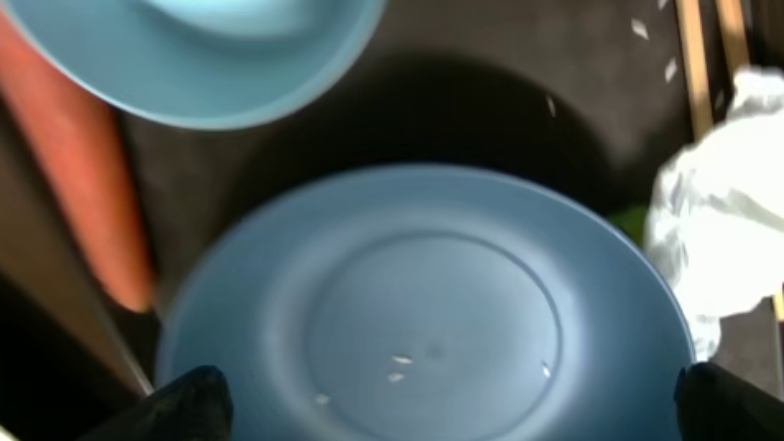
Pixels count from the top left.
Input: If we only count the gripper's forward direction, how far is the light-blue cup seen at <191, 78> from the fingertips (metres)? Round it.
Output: Looks like 0.11 m.
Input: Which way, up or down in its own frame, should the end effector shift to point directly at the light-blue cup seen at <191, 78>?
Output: Move the gripper up.
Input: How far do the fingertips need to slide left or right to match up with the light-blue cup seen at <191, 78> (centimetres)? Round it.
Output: 9 cm left, roughly.
